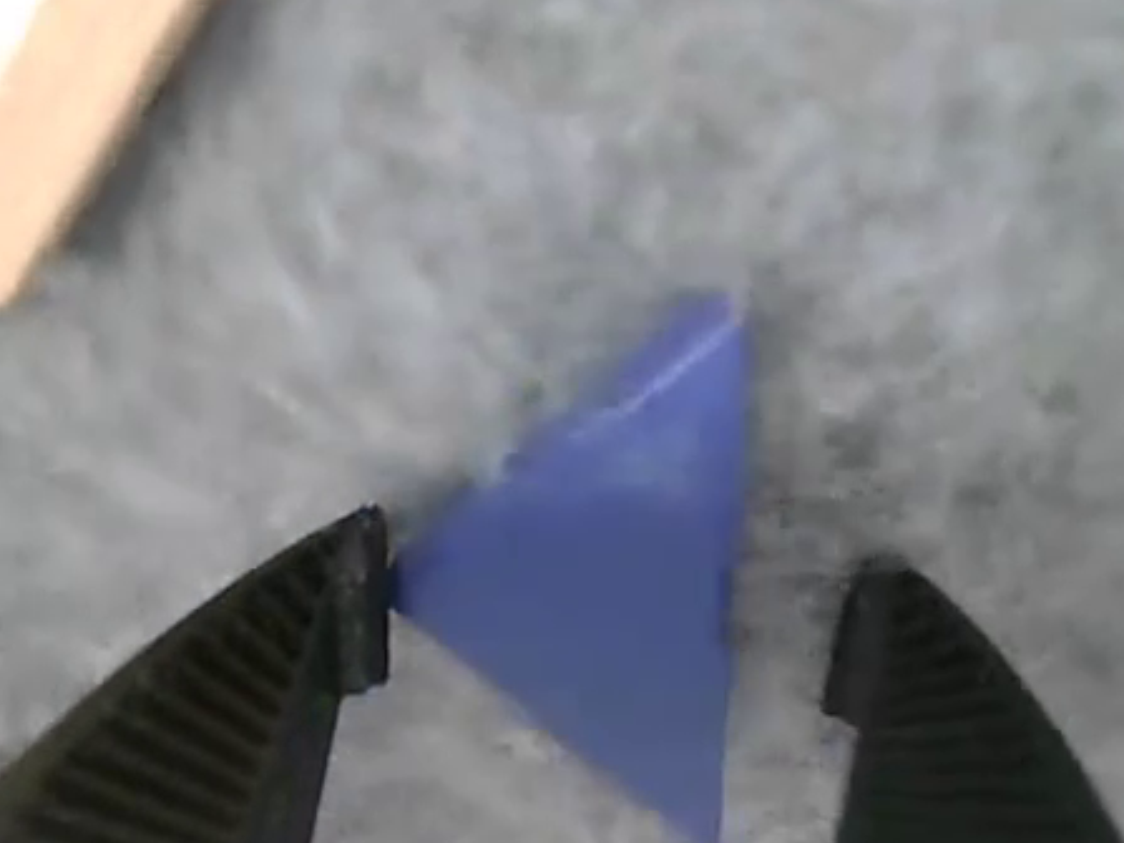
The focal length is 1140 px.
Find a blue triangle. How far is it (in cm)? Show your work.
Position in the image: (637, 522)
Edge pixels: (402, 548), (730, 573)
Apparent size = sqrt((730 - 402)^2 + (573 - 548)^2) = 329 px
True size: about 3.1 cm
Depth = focal length * true size / apparent size = 1140 * 3.1 / 329 = 10.7 cm
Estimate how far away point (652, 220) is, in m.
0.10
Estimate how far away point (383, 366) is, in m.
0.11
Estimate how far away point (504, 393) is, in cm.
10.7
